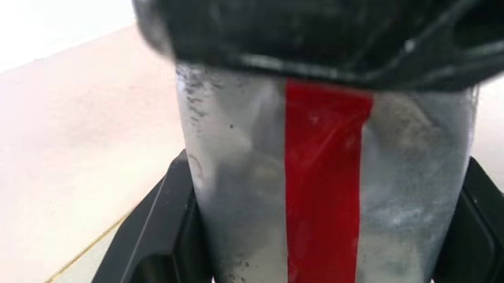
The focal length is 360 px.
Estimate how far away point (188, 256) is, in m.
0.061
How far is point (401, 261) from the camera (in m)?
0.063
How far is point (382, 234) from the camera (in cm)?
6.0
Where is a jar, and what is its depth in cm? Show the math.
Position in the image: (324, 211)
Edge pixels: (197, 201), (448, 222)
Apparent span = √((448 - 197)² + (222 - 201)²) = 252 px
Actual span ≈ 4.4 cm
Distance from the camera = focal length · actual span / apparent span = 360 · 4.4 / 252 = 6.3 cm
